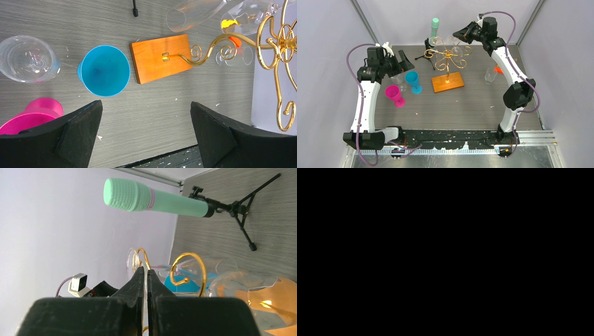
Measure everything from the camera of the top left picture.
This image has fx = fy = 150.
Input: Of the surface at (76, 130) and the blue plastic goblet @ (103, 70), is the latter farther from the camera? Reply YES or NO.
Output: YES
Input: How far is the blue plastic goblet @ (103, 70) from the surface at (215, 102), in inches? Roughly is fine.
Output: Roughly 20 inches.
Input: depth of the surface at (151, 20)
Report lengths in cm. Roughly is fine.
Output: It's 46 centimetres away.
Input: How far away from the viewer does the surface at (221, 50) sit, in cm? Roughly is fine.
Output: Estimated at 62 centimetres.
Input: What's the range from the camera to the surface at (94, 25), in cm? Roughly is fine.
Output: Somewhere near 39 centimetres.
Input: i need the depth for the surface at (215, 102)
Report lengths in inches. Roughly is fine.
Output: The camera is 25 inches from the surface at (215, 102).
